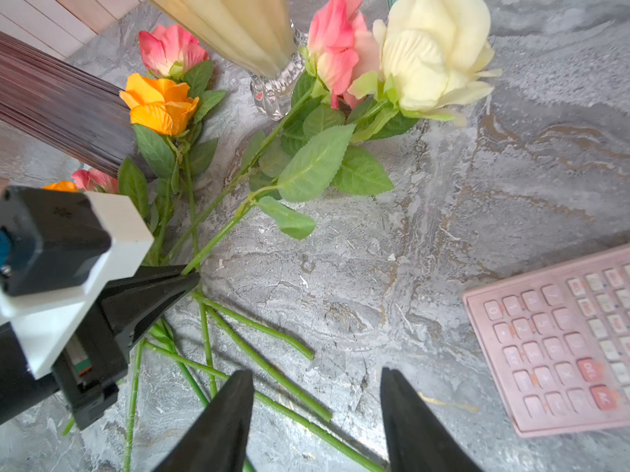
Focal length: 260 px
To tow the pink calculator toward the nearer side edge of the picture, do you pull it left?
=> no
Would the pink calculator be on the left or right hand side of a person looking over the camera's shoulder?
=> right
Is there more horizontal room between the cream rose at (x=434, y=53) and the left edge of the photo than between it and the right edge?
=> yes
In 'from the camera, the pink rose at (x=335, y=44) is on the ___ of the cream rose at (x=434, y=53)', which option is incorrect, left or right?
=> right
